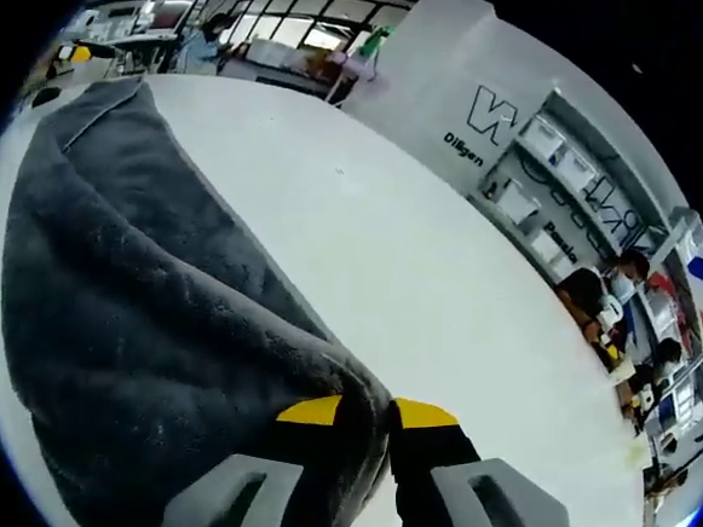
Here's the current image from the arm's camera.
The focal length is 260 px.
### From the camera's point of view, is point x=363, y=305 or point x=361, y=168 farther away?
point x=361, y=168

### From the camera's point of view, is point x=340, y=285 or point x=376, y=253 farther away?
point x=376, y=253

### From the camera's point of view, is point x=367, y=151 or point x=358, y=307 farther away?
point x=367, y=151

### Let me know the depth of point x=528, y=464. In centimeters, please.
around 12.7 centimeters

### how far point x=528, y=464 from point x=361, y=168
In centimeters, please.
around 45.8 centimeters

